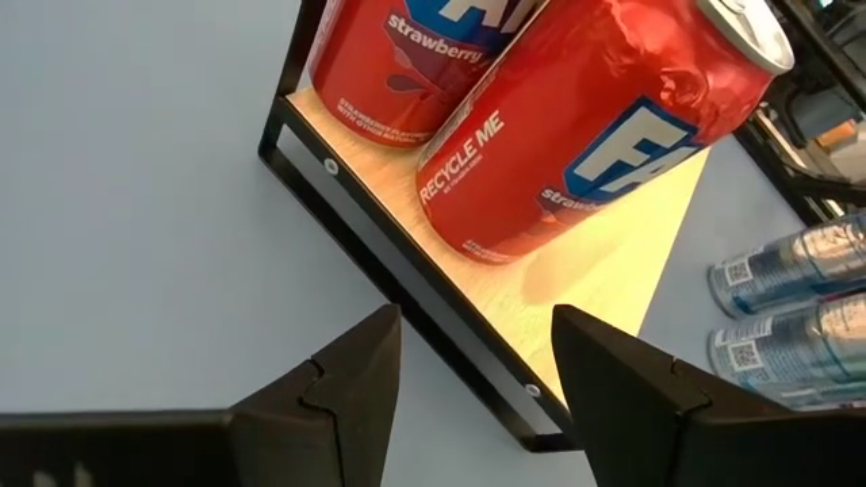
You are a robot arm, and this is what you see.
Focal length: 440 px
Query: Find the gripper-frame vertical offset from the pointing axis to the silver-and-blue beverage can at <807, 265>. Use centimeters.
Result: down 7.0 centimeters
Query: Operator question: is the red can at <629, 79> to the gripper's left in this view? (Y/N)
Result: N
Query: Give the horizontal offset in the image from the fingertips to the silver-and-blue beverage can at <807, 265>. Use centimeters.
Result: right 27.0 centimeters
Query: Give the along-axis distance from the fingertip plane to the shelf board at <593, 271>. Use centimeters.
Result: ~11.5 centimeters
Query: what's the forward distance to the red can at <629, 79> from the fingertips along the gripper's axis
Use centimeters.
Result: ~2.6 centimeters
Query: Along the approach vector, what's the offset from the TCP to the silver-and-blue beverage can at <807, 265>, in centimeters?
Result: ~20.9 centimeters
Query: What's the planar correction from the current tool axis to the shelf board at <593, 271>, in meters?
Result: right 0.071 meters, down 0.035 meters
